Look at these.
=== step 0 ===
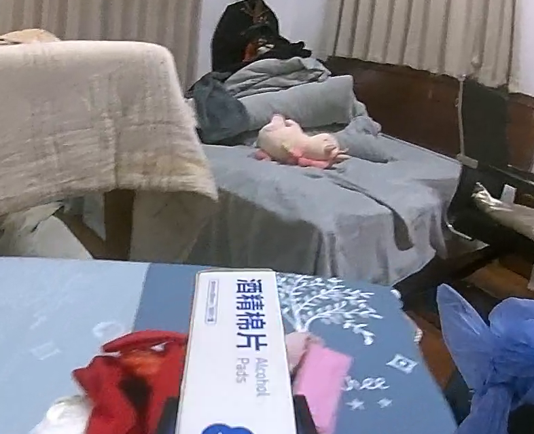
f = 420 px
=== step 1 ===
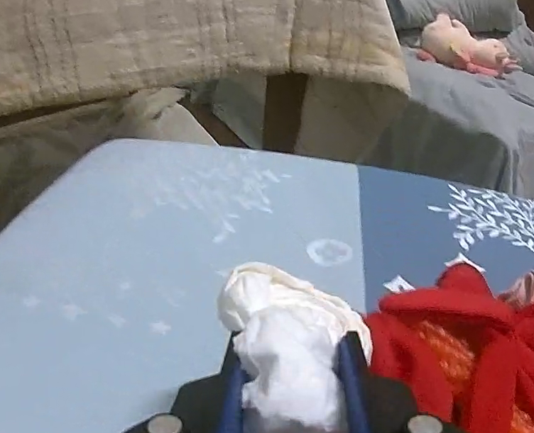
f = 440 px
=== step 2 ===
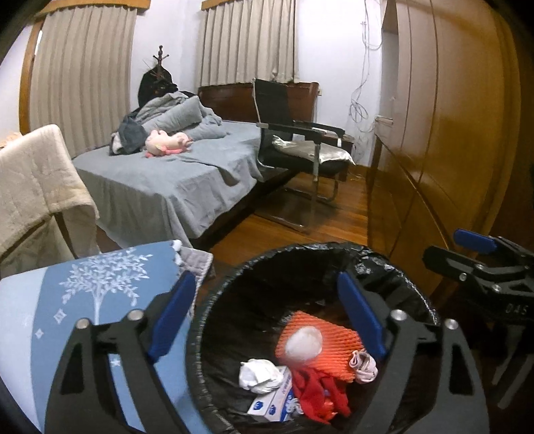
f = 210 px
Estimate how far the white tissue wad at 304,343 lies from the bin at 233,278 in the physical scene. About 5.6 inches.
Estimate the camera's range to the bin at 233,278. About 11.2 inches.
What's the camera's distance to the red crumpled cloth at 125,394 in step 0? About 8.6 inches.
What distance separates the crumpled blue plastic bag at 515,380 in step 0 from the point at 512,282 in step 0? About 87.9 inches.
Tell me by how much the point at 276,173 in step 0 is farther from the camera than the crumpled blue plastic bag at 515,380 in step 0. About 42.2 inches.
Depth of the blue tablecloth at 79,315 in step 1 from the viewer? About 9.6 inches.
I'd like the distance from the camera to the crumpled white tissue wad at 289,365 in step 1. About 3.9 inches.
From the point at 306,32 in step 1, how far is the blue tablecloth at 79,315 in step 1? About 20.4 inches.
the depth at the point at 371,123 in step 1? About 26.6 inches.
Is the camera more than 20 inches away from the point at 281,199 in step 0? Yes.
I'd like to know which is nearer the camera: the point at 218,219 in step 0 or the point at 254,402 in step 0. The point at 254,402 in step 0.
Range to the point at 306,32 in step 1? About 23.8 inches.
